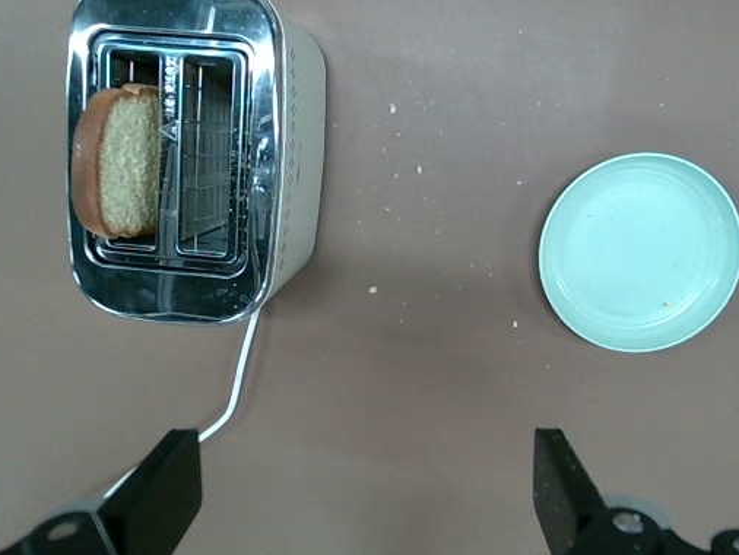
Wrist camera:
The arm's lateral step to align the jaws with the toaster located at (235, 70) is 0.104 metres to the left.
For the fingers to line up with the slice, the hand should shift 0.177 metres to the left.
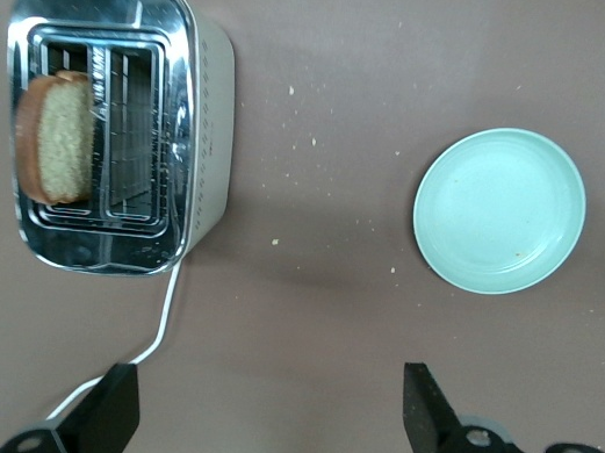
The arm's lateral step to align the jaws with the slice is 0.176 metres to the left.
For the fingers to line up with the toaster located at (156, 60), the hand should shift 0.103 metres to the left.
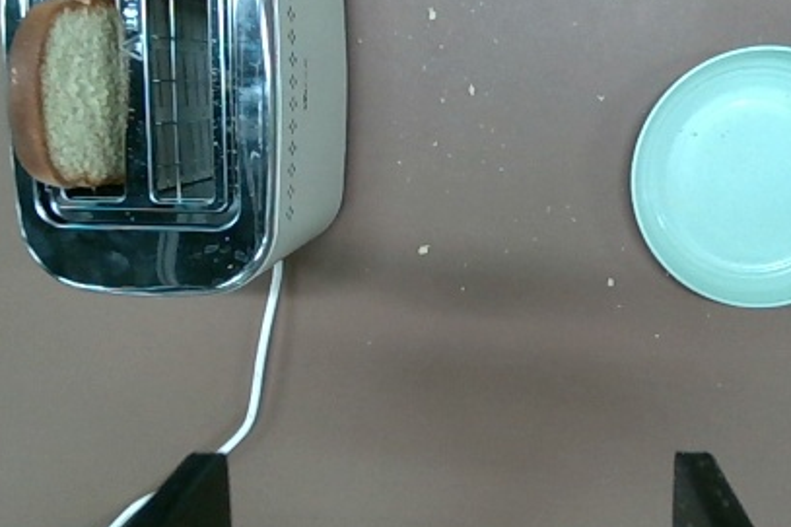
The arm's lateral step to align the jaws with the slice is 0.217 metres to the left.
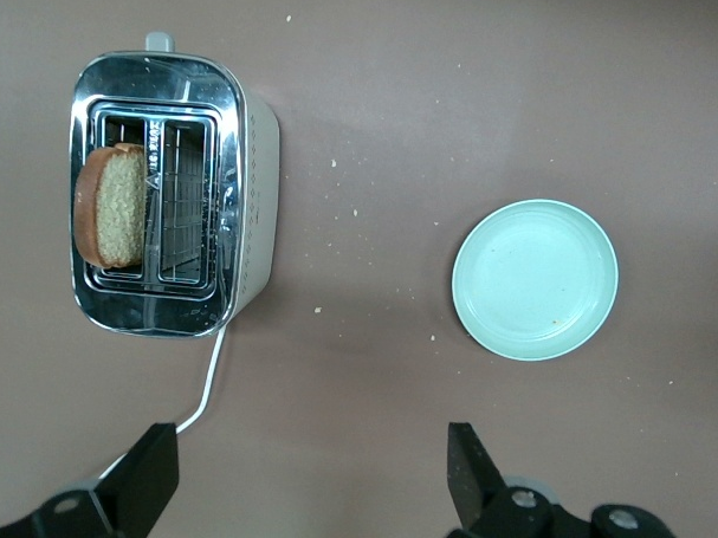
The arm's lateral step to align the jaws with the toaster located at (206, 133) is 0.104 metres to the left.
